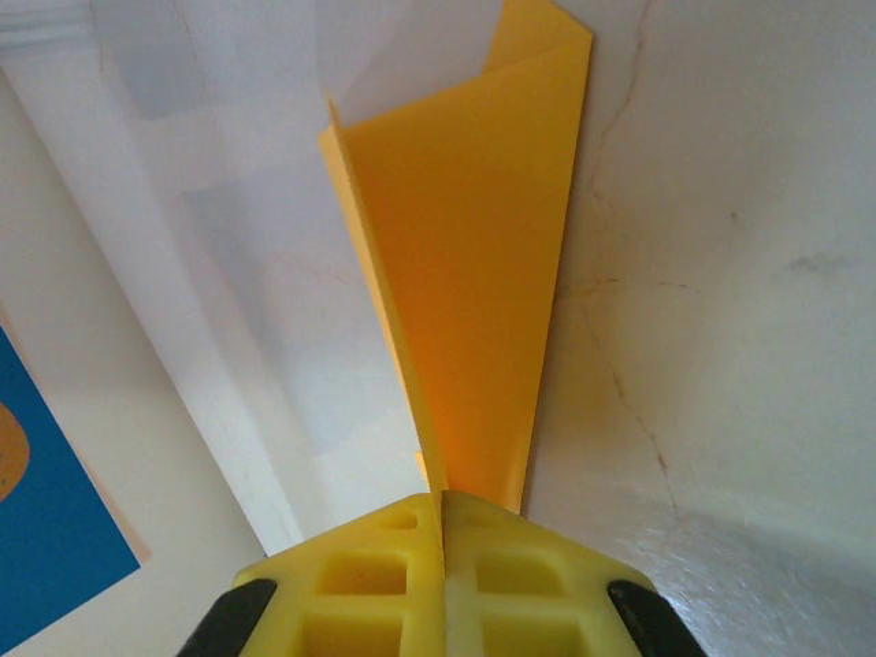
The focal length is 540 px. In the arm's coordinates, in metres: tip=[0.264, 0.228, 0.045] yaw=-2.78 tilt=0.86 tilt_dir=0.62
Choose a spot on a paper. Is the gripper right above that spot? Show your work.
Paper: at (452, 184)
Where the gripper would land: (568, 422)
Error right in the image ≈ -0.029 m
Error up in the image ≈ 0.046 m
Image right, in the arm's axes = (cos(yaw), sin(yaw)) = (cos(-2.78), sin(-2.78)) = (-0.935, -0.354)
Image up, in the arm's axes = (-sin(yaw), cos(yaw)) = (0.354, -0.935)
Move = error right × image right + error up × image up = -0.029 × (-0.935, -0.354) + 0.046 × (0.354, -0.935) = (0.043, -0.033) m
Goal = tip + move = (0.264, 0.228) + (0.043, -0.033) = (0.307, 0.195) m
Distance to move = √(0.043² + (-0.033)²) = 0.054 m
Lined up (within 0.02 m)? 0.054 ≥ 0.02, so no
